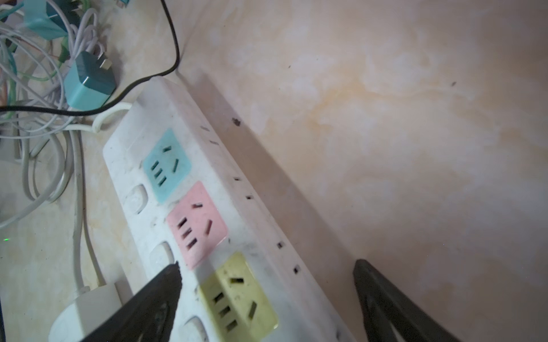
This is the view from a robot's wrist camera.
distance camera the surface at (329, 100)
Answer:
I'd say 11.4 cm.
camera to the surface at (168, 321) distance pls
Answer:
Looks like 8.4 cm.
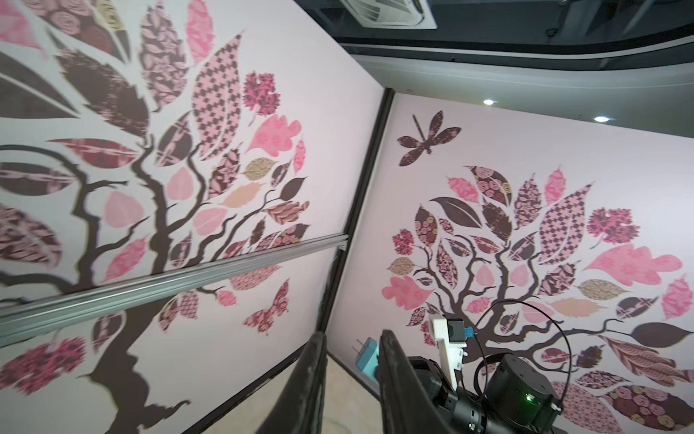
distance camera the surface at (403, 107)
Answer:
I'd say 82.9 cm.
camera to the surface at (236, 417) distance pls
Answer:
Looks like 64.8 cm.
